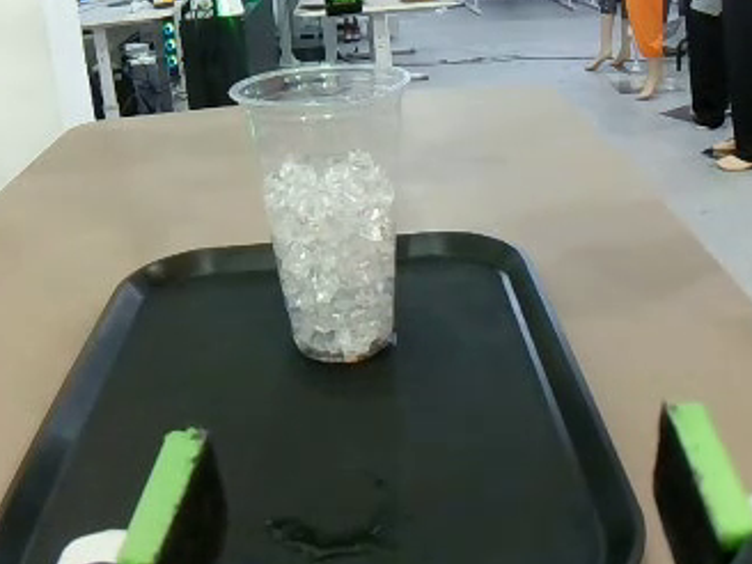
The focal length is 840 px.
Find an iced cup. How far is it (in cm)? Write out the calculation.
Location: (331, 205)
Edge pixels: (309, 355), (321, 64)
Apparent size = sqrt((321 - 309)**2 + (355 - 64)**2) = 291 px
Physical size ~ 15.2 cm
Distance from the camera = focal length * physical size / apparent size = 840 * 15.2 / 291 = 43.9 cm
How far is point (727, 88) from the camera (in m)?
3.311
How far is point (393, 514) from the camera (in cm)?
31.0
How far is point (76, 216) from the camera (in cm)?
67.8
